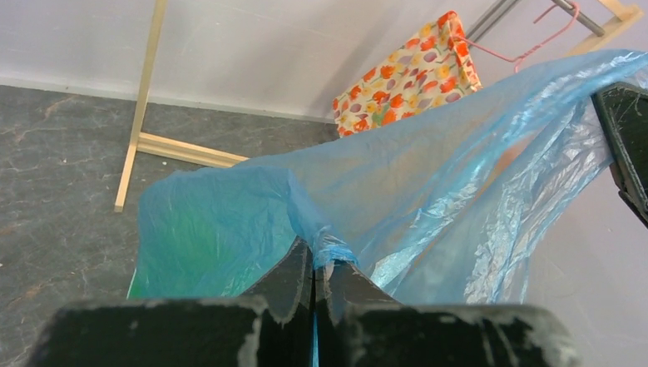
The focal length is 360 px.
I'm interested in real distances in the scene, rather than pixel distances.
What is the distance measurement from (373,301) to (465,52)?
68.2 cm

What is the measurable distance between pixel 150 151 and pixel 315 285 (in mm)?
669

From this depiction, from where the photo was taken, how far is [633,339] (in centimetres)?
64.0

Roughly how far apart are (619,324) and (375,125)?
1.965 ft

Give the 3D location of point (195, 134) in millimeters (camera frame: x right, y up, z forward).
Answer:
(-272, 103, 753)

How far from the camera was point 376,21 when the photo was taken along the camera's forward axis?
78.3 cm

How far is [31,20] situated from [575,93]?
2.403 feet

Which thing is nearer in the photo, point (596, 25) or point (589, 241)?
point (596, 25)

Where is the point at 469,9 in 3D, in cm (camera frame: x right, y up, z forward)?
(33.6, 40.2, 83.6)

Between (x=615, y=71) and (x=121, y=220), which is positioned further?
(x=121, y=220)

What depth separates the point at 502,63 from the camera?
837mm

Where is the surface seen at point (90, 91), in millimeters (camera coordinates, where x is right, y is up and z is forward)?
(-449, 177, 682)

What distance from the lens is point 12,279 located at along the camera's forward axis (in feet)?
1.568

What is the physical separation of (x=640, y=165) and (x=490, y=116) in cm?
9.7

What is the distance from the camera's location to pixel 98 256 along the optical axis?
545 mm

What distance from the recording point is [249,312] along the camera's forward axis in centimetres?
3.3

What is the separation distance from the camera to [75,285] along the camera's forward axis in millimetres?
511

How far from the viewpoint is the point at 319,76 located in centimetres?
87.6

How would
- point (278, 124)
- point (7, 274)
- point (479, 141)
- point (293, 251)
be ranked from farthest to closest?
point (278, 124) → point (7, 274) → point (479, 141) → point (293, 251)

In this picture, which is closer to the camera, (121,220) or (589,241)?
(121,220)

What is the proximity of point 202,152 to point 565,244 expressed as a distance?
75.0 centimetres

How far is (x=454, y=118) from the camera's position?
0.728ft

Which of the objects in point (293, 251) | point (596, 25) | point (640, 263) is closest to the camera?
point (293, 251)
